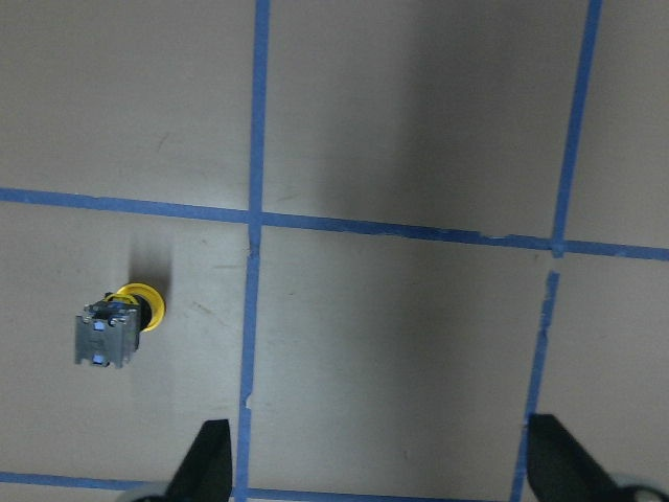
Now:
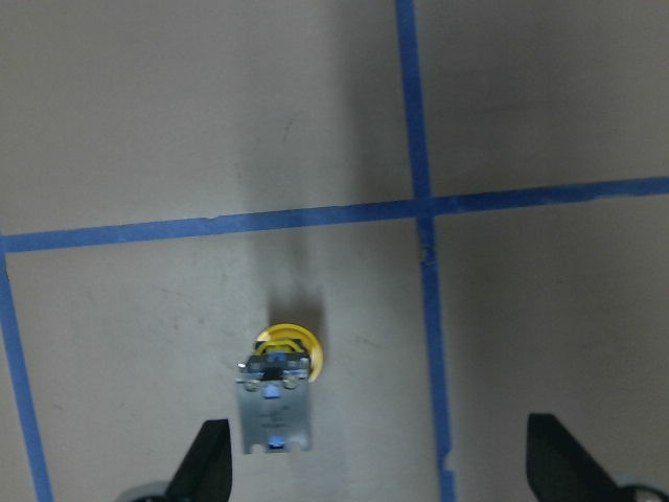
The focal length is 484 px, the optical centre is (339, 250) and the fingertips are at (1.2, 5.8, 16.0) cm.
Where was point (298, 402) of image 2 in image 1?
[116, 336]
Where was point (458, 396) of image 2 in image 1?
[262, 357]
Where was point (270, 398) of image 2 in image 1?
[97, 330]
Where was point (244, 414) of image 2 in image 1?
[78, 337]
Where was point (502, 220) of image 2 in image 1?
[311, 237]
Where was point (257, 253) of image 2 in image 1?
[127, 229]
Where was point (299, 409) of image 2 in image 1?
[116, 341]
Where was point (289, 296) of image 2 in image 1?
[146, 264]
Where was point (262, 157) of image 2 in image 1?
[140, 160]
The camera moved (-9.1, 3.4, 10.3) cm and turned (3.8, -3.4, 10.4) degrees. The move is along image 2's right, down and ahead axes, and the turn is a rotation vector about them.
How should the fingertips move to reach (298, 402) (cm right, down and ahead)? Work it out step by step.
Match in image 1: (116, 336)
Lens distortion: small
Without the rotation = (116, 336) rotated by (-3.8, 3.4, -10.4) degrees = (168, 403)
Disparity in x = 168 - 298 = -130 px
Pixels from centre = 168 - 339 = -171 px
Depth = (focal length * move right - pixels from centre * move ahead) / disparity = (484 * (-9.1) - (-171) * 10.3) / (-130) = (-4404.4 - (-1761.3)) / (-130) = -2643.1 / (-130) = 20.3 cm
Right of the camera = (x - centre x) * depth / focal length = (298 - 339) * 20.3 / 484 = -1.7 cm
Down from the camera = (y - centre y) * depth / focal length = (402 - 250) * 20.3 / 484 = 6.4 cm
Offset = (right, down, depth) - fingertips = (-1.7, 6.4, 20.3) - (1.2, 5.8, 16.0) = (-2.9, 0.6, 4.3) cm
Between the fingers? no
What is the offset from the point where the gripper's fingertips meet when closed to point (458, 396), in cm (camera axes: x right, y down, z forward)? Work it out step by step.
Match in image 1: (262, 357)
Lens distortion: small
Without the rotation = (262, 357) rotated by (-3.8, 3.4, -10.4) degrees = (314, 400)
Disparity in x = 314 - 458 = -144 px
Pixels from centre = 314 - 339 = -25 px
Depth = (focal length * move right - pixels from centre * move ahead) / disparity = (484 * (-9.1) - (-25) * 10.3) / (-144) = (-4404.4 - (-257.5)) / (-144) = -4146.9 / (-144) = 28.8 cm
Right of the camera = (x - centre x) * depth / focal length = (458 - 339) * 28.8 / 484 = 7.1 cm
Down from the camera = (y - centre y) * depth / focal length = (396 - 250) * 28.8 / 484 = 8.7 cm
Offset = (right, down, depth) - fingertips = (7.1, 8.7, 28.8) - (1.2, 5.8, 16.0) = (5.9, 2.9, 12.8) cm
Between the fingers? no
